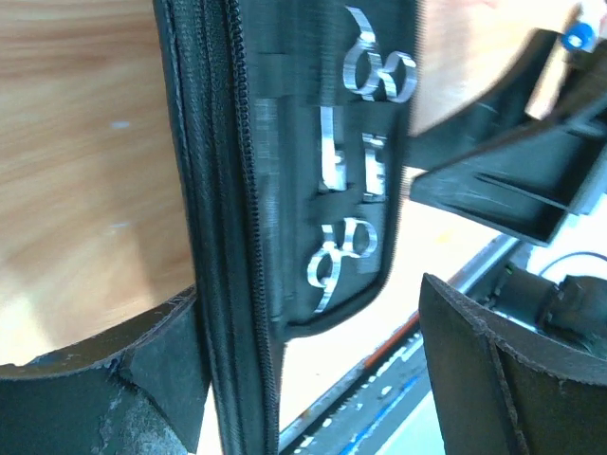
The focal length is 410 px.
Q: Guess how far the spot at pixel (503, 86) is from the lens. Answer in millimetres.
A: About 251 mm.
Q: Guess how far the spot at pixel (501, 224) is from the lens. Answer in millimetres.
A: About 214 mm.
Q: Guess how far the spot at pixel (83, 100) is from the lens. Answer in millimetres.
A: About 146 mm.
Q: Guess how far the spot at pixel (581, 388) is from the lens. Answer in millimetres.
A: About 53 mm.
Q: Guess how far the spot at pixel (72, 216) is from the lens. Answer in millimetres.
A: About 156 mm.
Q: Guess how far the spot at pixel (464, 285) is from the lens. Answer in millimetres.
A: About 447 mm.
